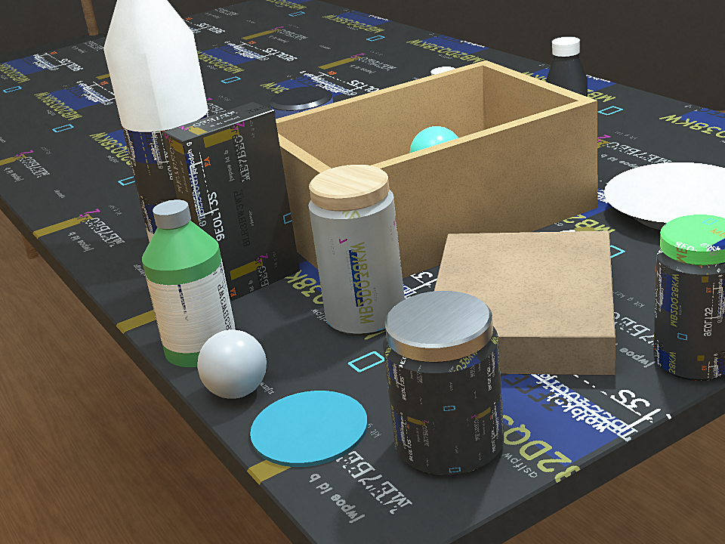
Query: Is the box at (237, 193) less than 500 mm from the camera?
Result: no
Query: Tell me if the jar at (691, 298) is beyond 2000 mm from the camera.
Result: no
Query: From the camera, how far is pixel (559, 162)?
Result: about 1037 mm
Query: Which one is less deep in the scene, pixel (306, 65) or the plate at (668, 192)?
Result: the plate at (668, 192)
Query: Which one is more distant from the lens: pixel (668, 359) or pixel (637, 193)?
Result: pixel (637, 193)
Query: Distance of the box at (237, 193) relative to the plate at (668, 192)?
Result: about 466 mm
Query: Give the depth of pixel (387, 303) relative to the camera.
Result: about 897 mm
